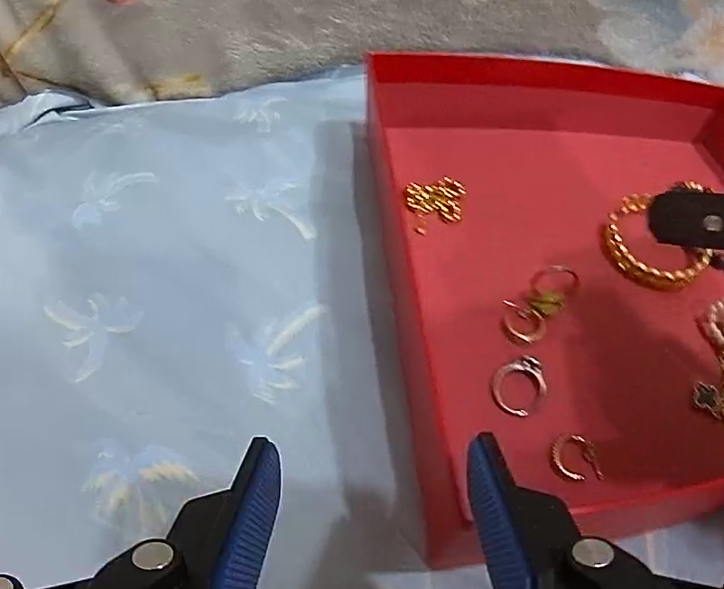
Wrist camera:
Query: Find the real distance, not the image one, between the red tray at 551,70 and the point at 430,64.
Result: 2.8 in
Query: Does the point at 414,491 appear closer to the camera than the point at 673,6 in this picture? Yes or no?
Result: yes
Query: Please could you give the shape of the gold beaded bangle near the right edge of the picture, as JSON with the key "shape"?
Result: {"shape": "round"}
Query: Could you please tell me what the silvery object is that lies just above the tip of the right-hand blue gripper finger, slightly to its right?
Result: It is a silver-coloured ring.
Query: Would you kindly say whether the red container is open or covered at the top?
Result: The red container is open at the top.
